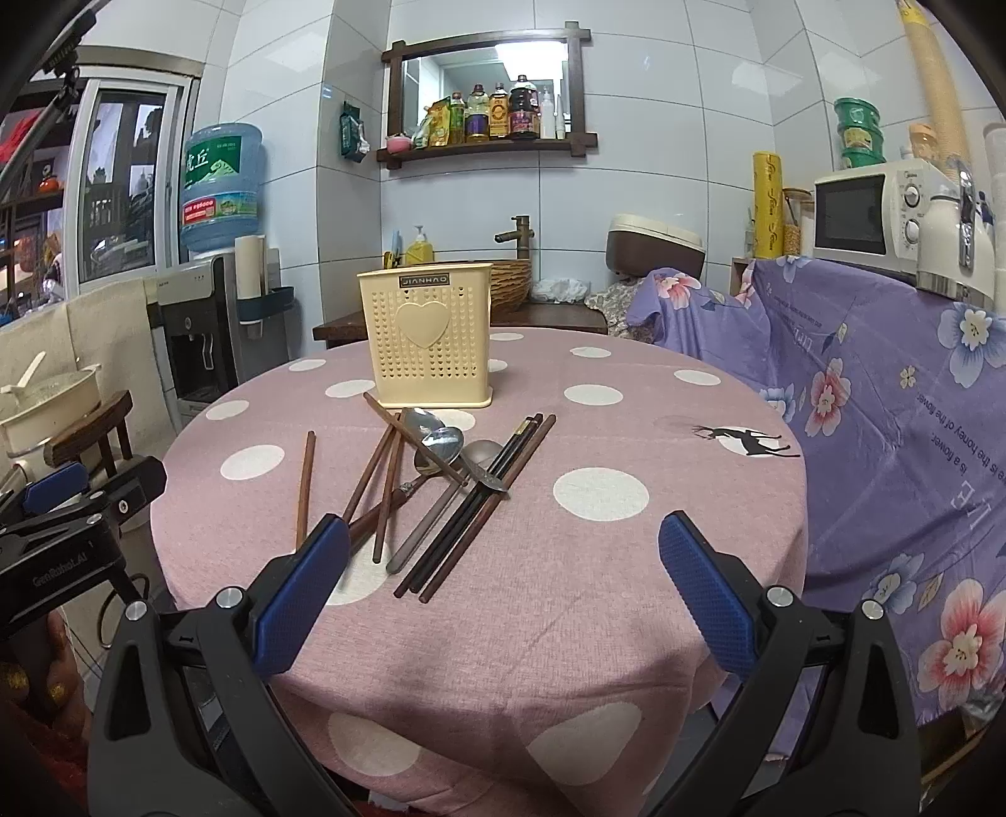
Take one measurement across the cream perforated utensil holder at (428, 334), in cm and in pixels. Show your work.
Actual size ≈ 13.2 cm
Opposite edges: (367, 335), (488, 334)
Size in the image = √((488 - 367)² + (335 - 334)²) = 121 px
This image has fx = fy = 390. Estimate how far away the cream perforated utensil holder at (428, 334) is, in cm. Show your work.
Distance = focal length · actual size / size in the image = 390 · 13.2 / 121 = 42.5 cm
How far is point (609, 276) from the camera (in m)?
1.247
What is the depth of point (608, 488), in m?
0.280
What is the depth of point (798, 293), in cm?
71.6
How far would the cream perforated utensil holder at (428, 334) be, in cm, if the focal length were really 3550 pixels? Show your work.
Distance = focal length · actual size / size in the image = 3550 · 13.2 / 121 = 387.3 cm
